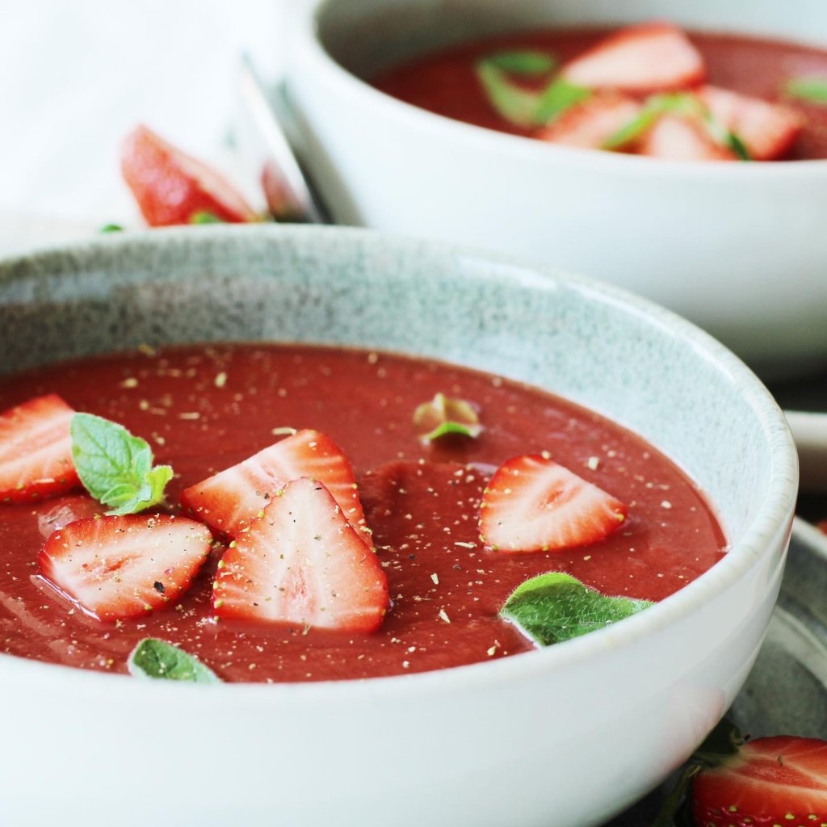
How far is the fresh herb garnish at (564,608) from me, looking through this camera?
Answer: 0.333 meters
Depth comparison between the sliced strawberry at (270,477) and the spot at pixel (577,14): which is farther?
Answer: the spot at pixel (577,14)
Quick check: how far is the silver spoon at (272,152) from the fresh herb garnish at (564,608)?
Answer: 0.176 meters
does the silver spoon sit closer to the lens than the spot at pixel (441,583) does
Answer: no
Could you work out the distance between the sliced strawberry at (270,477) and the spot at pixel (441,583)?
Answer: 0.039 meters
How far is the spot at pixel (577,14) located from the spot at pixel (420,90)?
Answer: 0.072 meters
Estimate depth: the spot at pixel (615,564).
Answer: 0.354 meters
